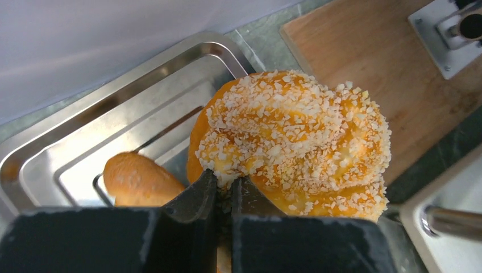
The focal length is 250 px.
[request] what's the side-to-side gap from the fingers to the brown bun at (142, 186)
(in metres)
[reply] 0.074 to the left
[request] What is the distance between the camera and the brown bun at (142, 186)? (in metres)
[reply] 0.200
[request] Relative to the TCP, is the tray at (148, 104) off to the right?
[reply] no
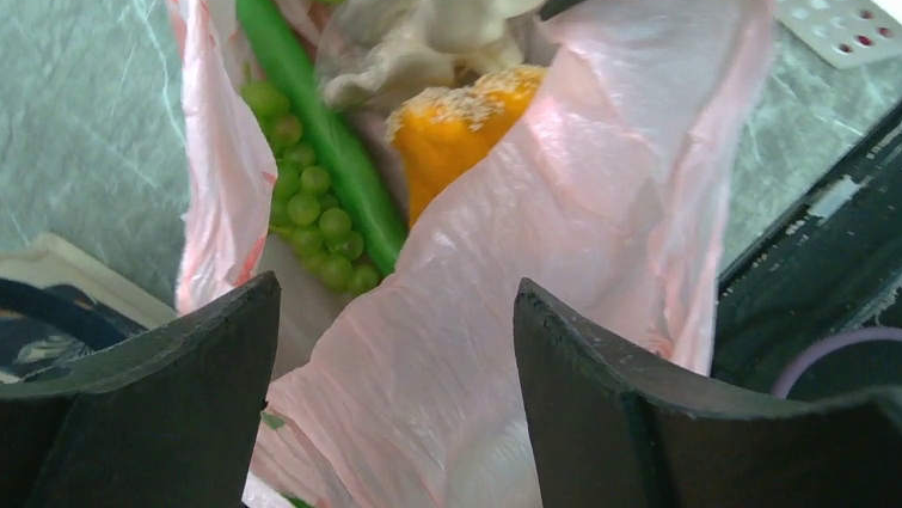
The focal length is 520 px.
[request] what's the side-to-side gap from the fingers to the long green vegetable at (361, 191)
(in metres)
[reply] 0.029 to the left
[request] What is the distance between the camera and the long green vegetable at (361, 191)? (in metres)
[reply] 0.305
